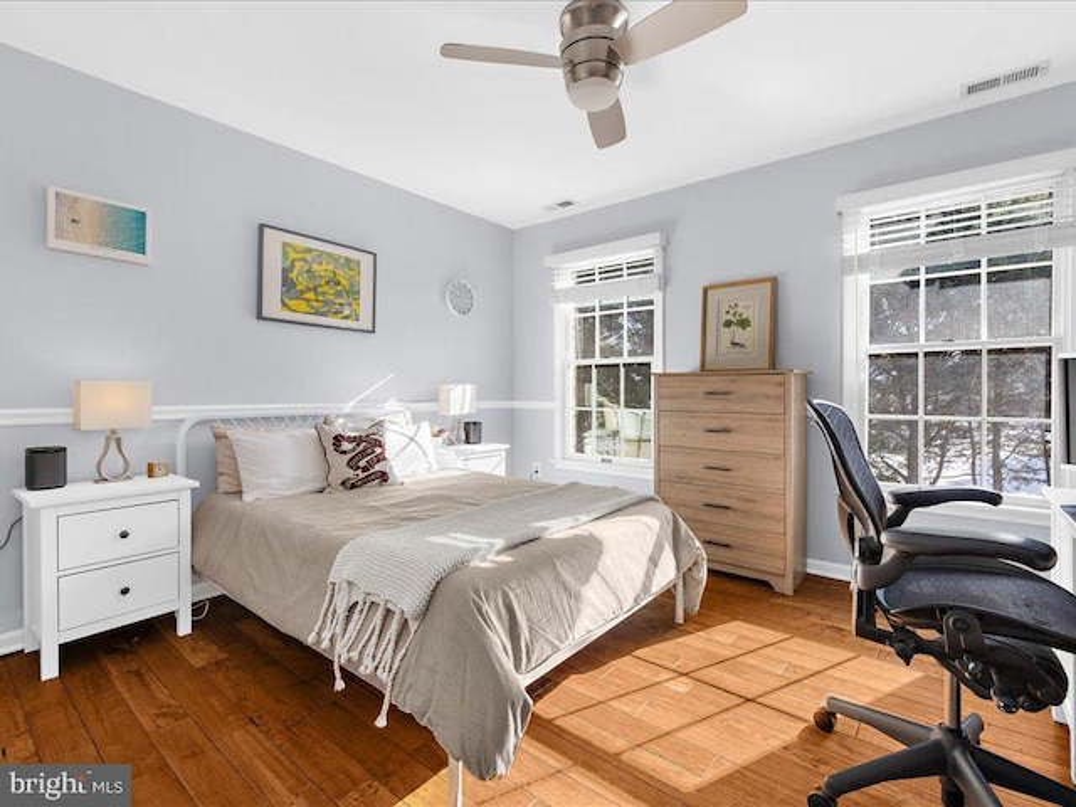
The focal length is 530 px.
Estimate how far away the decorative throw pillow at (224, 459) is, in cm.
277.0
